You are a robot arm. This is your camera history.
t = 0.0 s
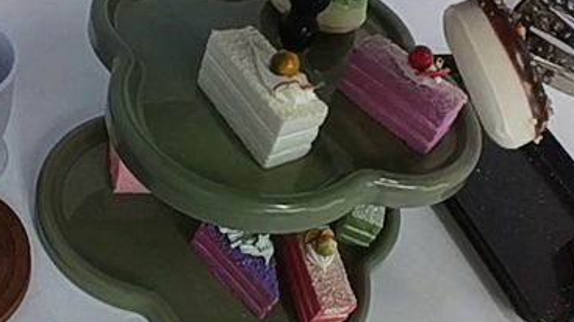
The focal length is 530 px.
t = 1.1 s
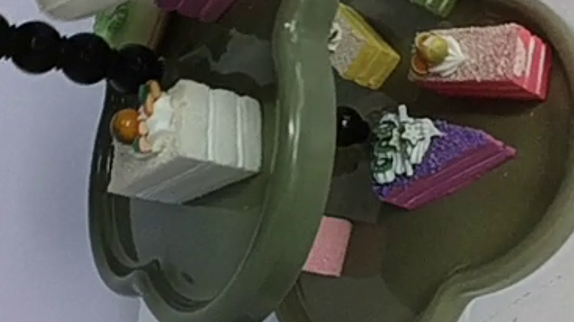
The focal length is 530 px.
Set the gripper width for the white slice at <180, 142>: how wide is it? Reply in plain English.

The breadth of the white slice at <180, 142> is about 4.0 cm.

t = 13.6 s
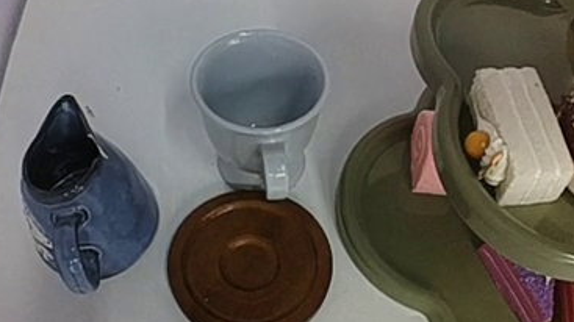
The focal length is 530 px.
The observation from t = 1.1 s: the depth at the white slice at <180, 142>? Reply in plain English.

Relative to the camera, the white slice at <180, 142> sits at a depth of 16.4 cm.

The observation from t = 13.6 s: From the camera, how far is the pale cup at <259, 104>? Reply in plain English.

The pale cup at <259, 104> sits 37.7 cm from the camera.

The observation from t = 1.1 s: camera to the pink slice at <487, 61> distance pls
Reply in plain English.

Measured from the camera, the pink slice at <487, 61> is 22.6 cm away.

